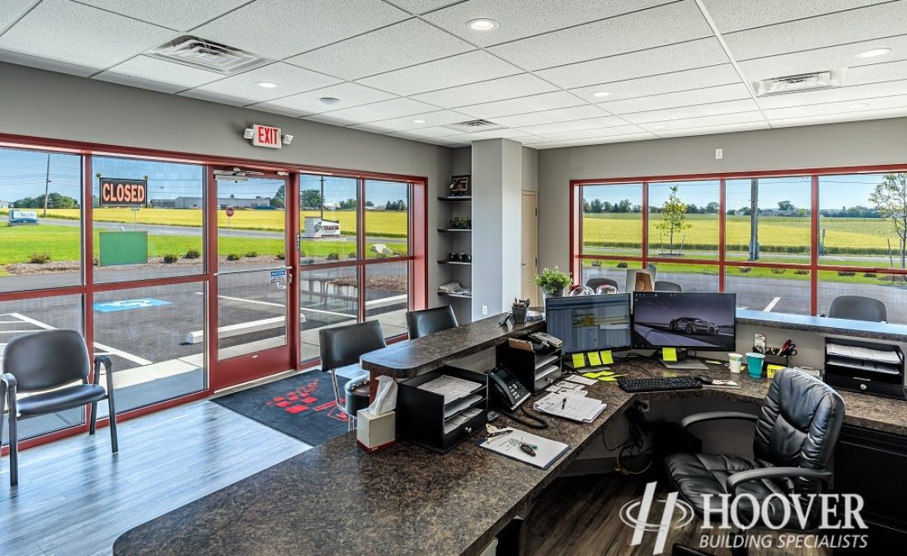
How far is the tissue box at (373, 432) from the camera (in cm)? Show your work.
Opposite edges: (367, 409), (367, 450)
Real size ≈ 16.2 cm
Apparent size = 450 - 409 = 41 px
Focal length ≈ 520 px
Distance = focal length * real size / apparent size = 520 * 16.2 / 41 = 205.5 cm
